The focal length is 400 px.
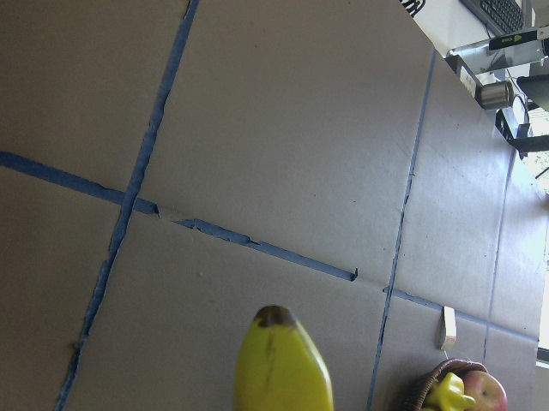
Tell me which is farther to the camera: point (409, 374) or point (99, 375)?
point (409, 374)

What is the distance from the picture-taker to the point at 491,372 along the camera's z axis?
0.844m

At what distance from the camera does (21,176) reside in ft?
0.845

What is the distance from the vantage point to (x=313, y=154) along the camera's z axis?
450mm

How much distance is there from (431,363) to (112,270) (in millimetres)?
558

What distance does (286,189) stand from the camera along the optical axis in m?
0.422

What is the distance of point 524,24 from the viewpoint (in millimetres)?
1246

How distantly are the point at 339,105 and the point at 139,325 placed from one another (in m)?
0.329

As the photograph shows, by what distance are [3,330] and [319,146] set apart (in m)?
0.338

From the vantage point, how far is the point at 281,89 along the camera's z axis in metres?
0.415

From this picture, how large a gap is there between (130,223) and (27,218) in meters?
0.070

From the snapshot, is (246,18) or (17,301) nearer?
(17,301)

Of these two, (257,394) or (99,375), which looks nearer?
(257,394)

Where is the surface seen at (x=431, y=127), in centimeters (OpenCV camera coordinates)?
(25.3, -13.0, 64.4)

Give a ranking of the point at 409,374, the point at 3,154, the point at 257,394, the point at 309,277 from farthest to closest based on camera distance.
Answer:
the point at 409,374
the point at 309,277
the point at 3,154
the point at 257,394

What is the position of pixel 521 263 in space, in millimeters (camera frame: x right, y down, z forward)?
(605, 136, 975)

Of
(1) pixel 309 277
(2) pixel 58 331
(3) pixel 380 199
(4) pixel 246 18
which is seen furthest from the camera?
(3) pixel 380 199

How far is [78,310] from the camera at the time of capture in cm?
28.2

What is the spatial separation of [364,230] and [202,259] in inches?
9.67

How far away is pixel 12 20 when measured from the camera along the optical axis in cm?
25.3

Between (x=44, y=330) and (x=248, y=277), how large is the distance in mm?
177

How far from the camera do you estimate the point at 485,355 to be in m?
0.816

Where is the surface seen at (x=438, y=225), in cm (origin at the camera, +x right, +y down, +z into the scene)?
(27.3, 3.0, 66.5)
